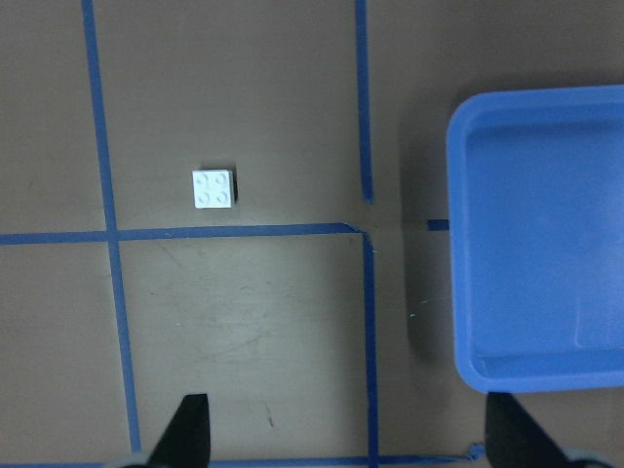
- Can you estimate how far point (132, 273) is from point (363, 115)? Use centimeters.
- 26.4 cm
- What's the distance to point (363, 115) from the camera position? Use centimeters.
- 41.1 cm
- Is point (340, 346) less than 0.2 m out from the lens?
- no
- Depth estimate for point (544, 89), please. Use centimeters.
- 40.5 cm
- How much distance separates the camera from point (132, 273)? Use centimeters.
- 43.4 cm
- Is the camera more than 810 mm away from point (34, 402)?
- no
